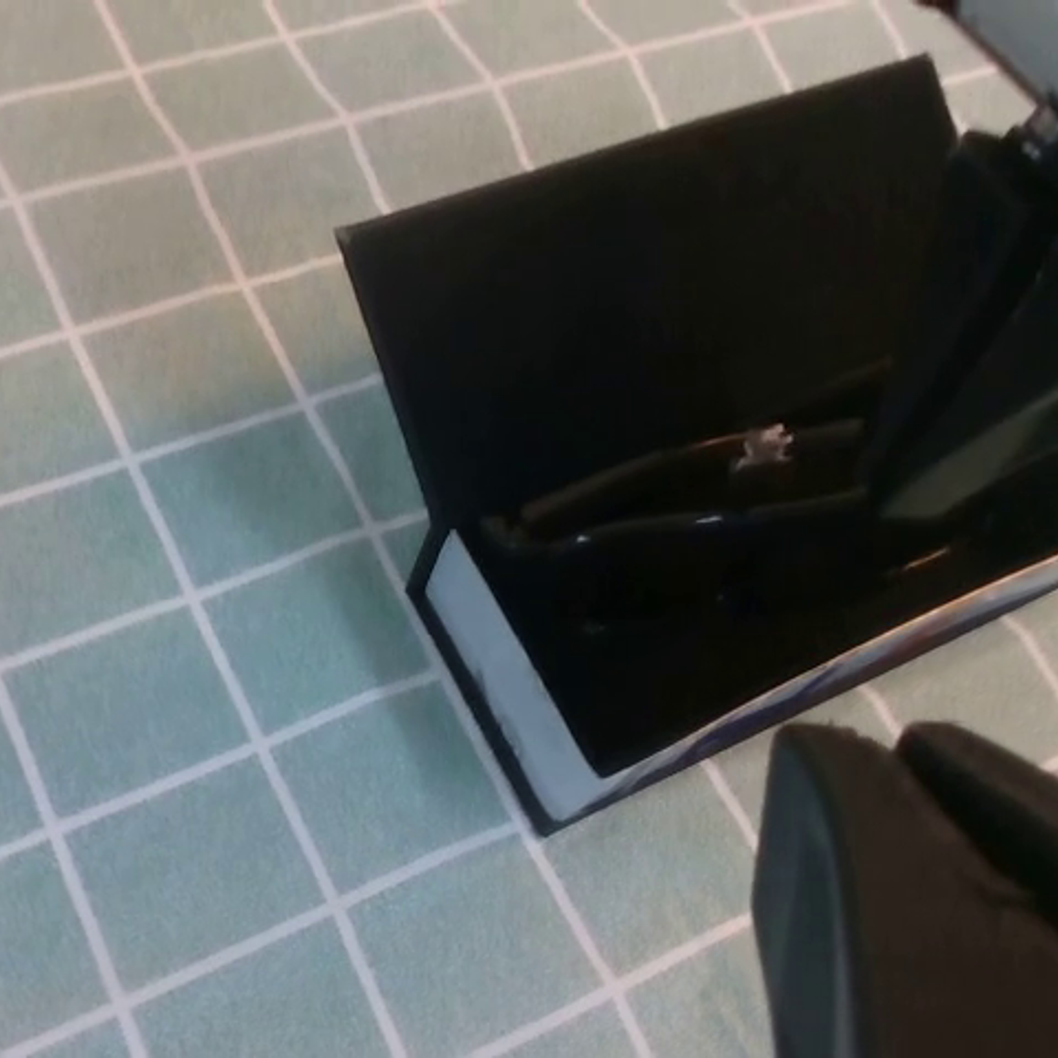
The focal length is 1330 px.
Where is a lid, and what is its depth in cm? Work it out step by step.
Pixel: (571, 318)
Edge pixels: (633, 143), (720, 430)
Apparent size = sqrt((720 - 633)**2 + (430 - 143)**2) = 300 px
Real size ~ 6.8 cm
Depth = focal length * real size / apparent size = 1330 * 6.8 / 300 = 30.1 cm
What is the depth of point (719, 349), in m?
0.307
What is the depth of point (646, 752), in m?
0.274
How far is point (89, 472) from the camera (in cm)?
32.5
